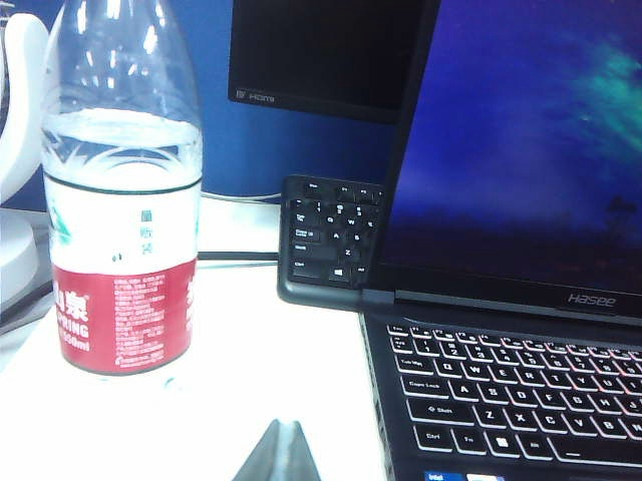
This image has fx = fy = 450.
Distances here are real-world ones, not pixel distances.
The estimated distance from the spot at (386,307) to the spot at (442,268) is 2.0 inches.
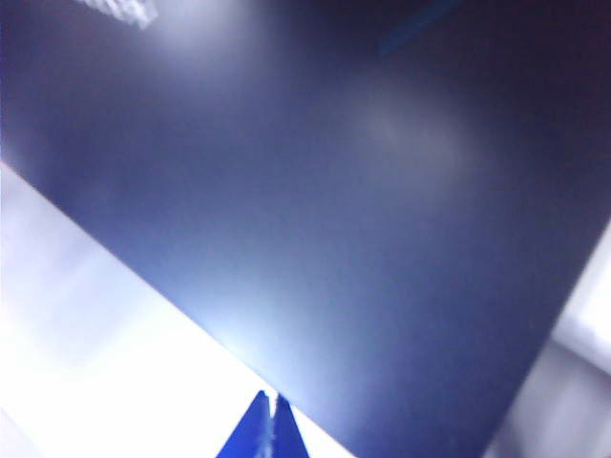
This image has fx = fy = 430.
The estimated distance from the spot at (269,419) to the spot at (276,439) is 0.2 inches.
